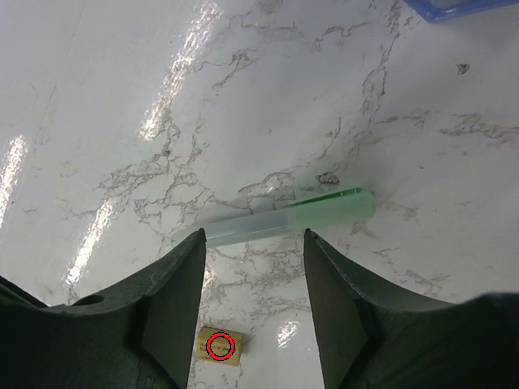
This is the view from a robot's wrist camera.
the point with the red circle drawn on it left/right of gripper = Left
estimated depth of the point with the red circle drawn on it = 22.7cm
